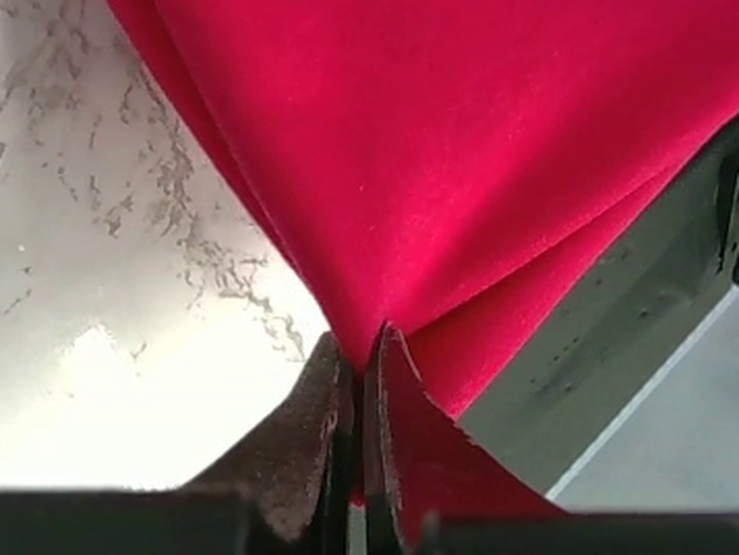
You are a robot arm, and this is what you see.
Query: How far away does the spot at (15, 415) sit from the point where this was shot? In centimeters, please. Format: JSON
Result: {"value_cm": 16.1}
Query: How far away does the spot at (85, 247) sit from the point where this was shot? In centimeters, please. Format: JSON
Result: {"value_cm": 15.7}
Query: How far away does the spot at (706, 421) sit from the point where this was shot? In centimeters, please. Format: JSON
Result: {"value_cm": 52.8}
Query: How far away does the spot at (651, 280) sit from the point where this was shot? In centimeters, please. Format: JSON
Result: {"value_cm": 37.1}
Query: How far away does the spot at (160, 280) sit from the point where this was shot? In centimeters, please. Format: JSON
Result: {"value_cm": 17.4}
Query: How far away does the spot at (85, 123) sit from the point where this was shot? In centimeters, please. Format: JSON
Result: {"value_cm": 14.7}
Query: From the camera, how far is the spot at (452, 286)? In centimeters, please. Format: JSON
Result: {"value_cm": 15.5}
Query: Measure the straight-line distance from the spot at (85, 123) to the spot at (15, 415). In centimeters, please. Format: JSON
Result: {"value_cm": 6.0}
